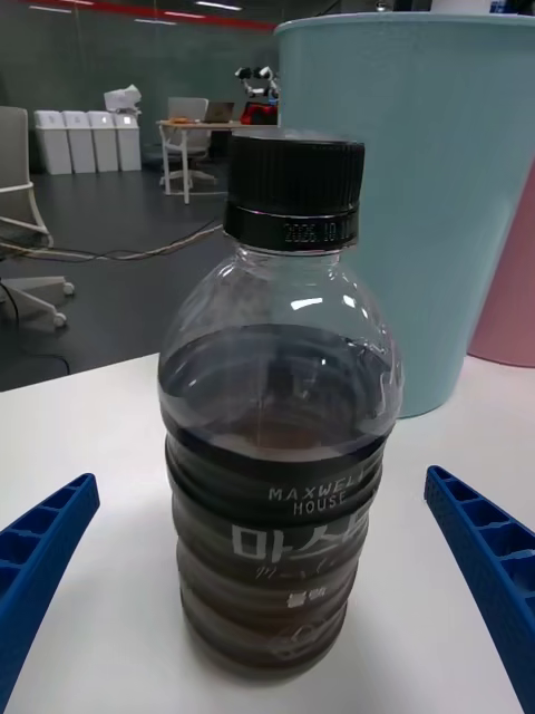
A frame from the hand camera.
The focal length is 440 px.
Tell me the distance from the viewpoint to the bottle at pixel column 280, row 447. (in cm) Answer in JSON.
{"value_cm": 9.8}
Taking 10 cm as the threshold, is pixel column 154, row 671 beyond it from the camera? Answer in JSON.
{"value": true}
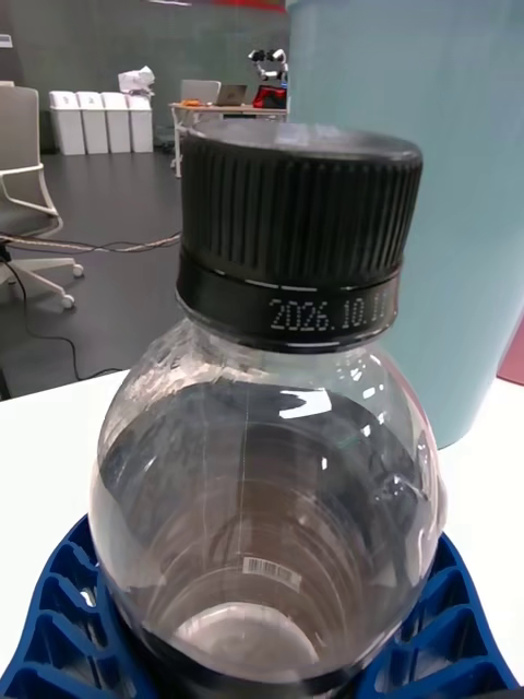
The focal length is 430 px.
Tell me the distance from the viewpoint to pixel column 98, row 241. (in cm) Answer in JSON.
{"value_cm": 284.8}
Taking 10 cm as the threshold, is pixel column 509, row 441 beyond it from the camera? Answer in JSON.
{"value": true}
